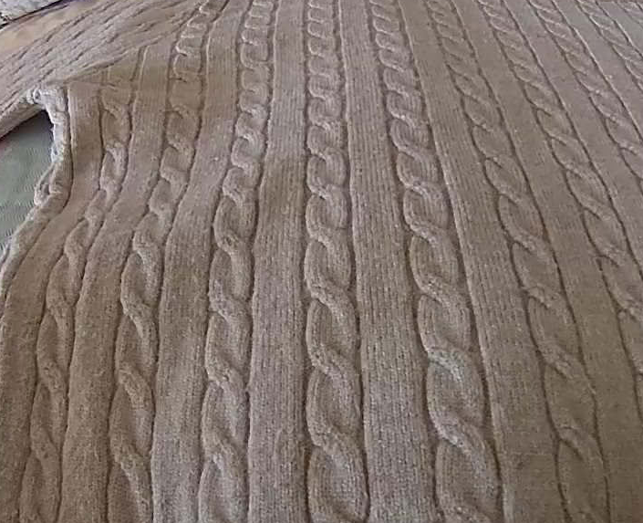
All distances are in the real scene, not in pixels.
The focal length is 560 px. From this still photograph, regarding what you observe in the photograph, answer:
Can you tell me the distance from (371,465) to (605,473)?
0.162ft

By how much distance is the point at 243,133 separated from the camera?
0.19 m

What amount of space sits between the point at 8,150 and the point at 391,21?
0.18m

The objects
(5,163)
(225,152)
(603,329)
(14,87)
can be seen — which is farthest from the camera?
(14,87)

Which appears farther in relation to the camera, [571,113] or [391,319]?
[571,113]

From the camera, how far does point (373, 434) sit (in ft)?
0.36

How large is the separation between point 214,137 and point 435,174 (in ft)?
0.26

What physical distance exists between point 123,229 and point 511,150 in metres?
0.12

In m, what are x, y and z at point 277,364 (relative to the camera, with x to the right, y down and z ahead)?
(-0.010, 0.023, 0.126)

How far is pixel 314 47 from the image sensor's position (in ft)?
0.75

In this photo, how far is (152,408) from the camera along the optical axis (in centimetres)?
12.6

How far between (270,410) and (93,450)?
45mm

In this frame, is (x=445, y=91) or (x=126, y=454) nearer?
(x=126, y=454)

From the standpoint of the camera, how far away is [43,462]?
0.12 meters

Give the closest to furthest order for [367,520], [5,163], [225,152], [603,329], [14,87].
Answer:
[367,520]
[603,329]
[225,152]
[5,163]
[14,87]

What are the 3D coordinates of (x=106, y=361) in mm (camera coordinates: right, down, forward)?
(-55, 23, 135)

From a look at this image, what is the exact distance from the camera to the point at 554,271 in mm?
135

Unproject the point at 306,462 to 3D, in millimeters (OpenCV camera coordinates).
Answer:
(-3, 41, 110)

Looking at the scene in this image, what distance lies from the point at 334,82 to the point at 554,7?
0.470ft

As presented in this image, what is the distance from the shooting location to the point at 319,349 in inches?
4.95

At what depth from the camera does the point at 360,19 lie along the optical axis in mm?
243

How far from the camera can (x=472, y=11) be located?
25.5 cm

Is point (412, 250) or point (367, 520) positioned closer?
point (367, 520)
